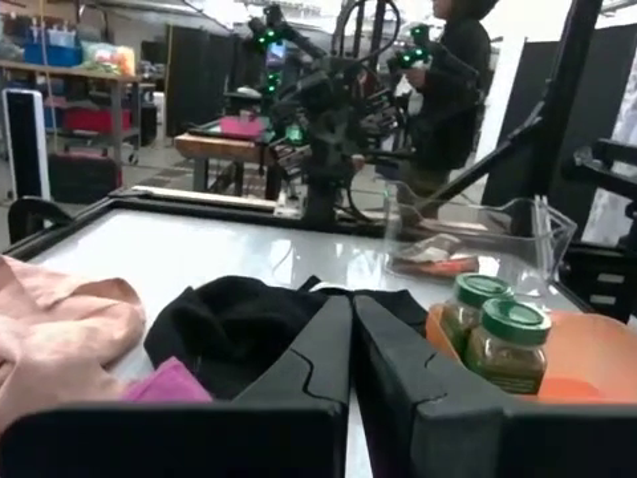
**what depth is pixel column 531, row 84 at
(Unit: centimetres) Return JSON.**
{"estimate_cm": 372.1}

**How much further from the camera does pixel column 364, row 227 appear to be than pixel column 558, row 396? (Unit: centimetres) Return JSON.**
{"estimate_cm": 38.6}

**How much distance separates the camera from pixel column 441, row 110? (Unit: centimetres) Return JSON.**
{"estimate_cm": 182.7}

**Quick one: depth of pixel column 396, row 96? (Unit: centimetres) Return JSON.**
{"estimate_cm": 57.4}

**how far is pixel column 558, row 396 from pixel column 212, row 202 in real life
(Unit: centimetres) Return JSON.**
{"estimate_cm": 64.0}

